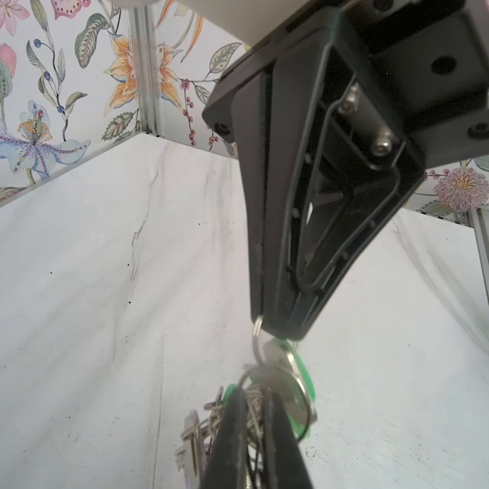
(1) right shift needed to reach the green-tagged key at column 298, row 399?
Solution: Yep.
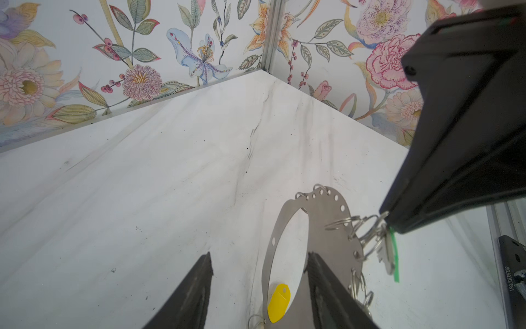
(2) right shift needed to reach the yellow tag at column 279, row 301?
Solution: Yep.
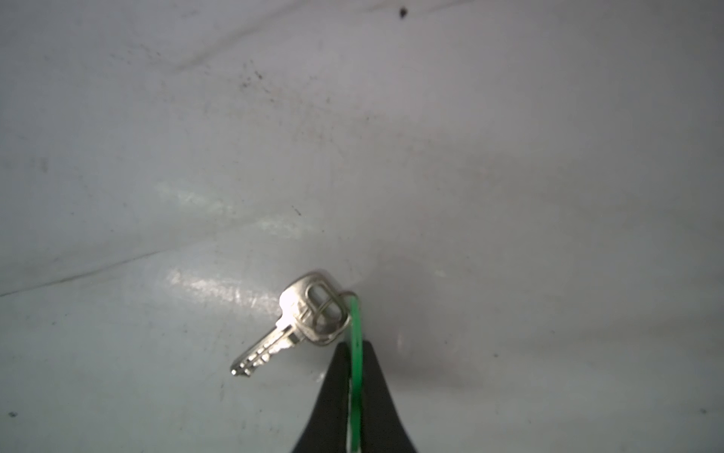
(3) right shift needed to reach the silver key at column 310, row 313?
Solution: Nope.
